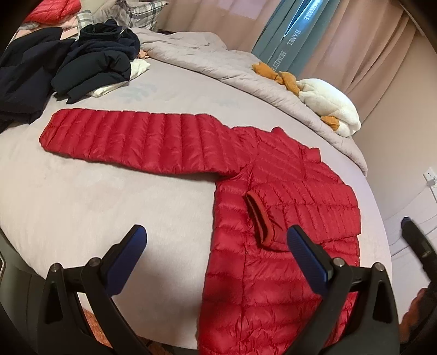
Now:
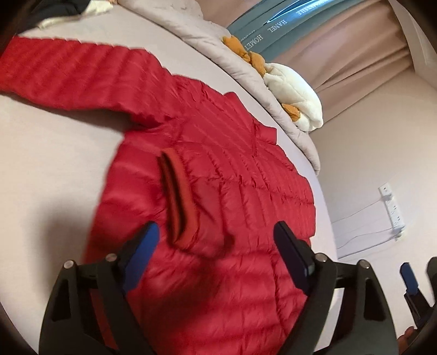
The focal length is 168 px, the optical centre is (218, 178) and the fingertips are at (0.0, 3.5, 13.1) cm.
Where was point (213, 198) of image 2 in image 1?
[280, 216]
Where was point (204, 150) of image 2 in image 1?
[270, 187]
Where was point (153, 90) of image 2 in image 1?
[227, 150]
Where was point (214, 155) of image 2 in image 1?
[277, 189]
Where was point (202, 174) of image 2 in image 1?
[272, 203]
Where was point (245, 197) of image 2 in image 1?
[299, 213]
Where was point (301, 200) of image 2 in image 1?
[345, 205]
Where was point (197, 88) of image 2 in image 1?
[252, 134]
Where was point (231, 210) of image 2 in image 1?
[291, 222]
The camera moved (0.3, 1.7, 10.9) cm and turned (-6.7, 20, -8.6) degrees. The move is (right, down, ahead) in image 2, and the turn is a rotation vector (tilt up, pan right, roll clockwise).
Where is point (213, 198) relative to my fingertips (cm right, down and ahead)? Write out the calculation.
In image 1: (280, 216)
Lens distortion: small
Without the rotation = (280, 216) rotated by (6.7, -20, 8.6) degrees = (214, 198)
Parallax in x = 214 - 213 = 1 px, too small to triangulate
Depth ≈ 14.4 cm
Right of the camera = (x - centre x) * depth / focal length = (213 - 218) * 14.4 / 168 = -0.4 cm
Down from the camera = (y - centre y) * depth / focal length = (198 - 178) * 14.4 / 168 = 1.7 cm
Offset = (right, down, depth) - fingertips = (-0.4, 1.7, 14.4) - (0.0, 3.5, 13.1) = (-0.4, -1.8, 1.3) cm
Between the fingers? no
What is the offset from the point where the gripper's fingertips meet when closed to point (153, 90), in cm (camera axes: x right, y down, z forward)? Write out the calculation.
In image 1: (227, 150)
Lens distortion: too large to triangulate
Depth ≈ 17.0 cm
Right of the camera ≈ -7.8 cm
Down from the camera ≈ -10.5 cm
Offset = (right, down, depth) - fingertips = (-7.8, -10.5, 17.0) - (0.0, 3.5, 13.1) = (-7.8, -14.0, 3.9) cm
Between the fingers? no
